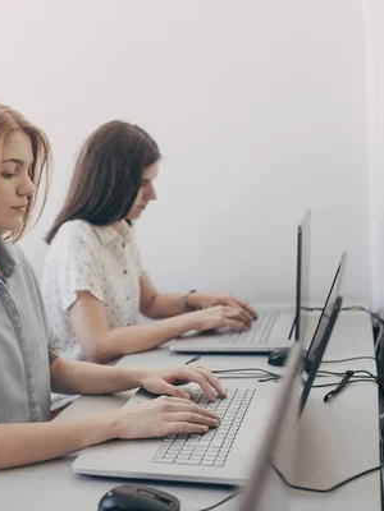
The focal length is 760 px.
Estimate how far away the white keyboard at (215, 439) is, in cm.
120.9
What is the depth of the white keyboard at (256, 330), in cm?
199.8
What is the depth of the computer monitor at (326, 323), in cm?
135.0
